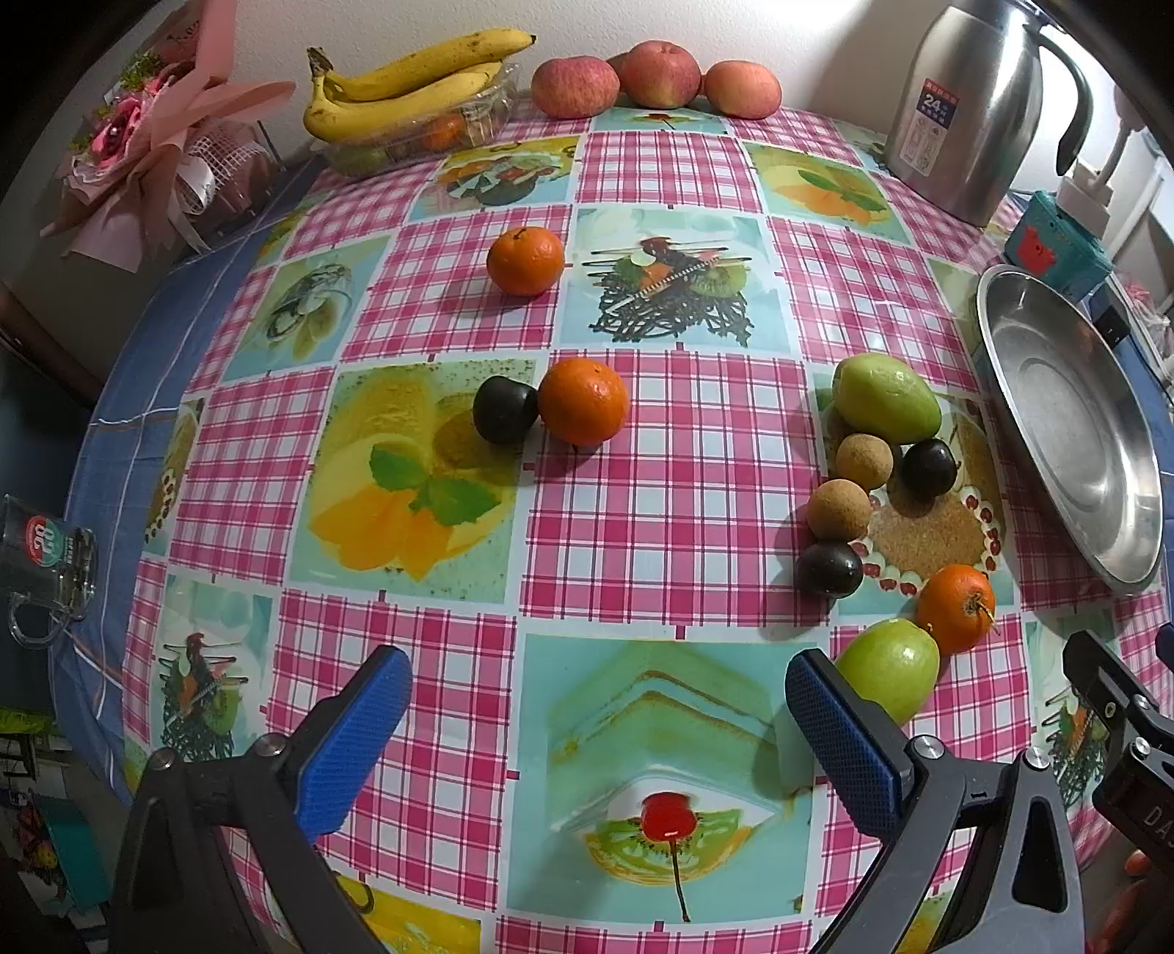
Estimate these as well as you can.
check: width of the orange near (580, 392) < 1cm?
No.
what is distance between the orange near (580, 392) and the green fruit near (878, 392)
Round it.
12cm.
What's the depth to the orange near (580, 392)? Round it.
16cm.
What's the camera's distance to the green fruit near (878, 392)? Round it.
15cm.
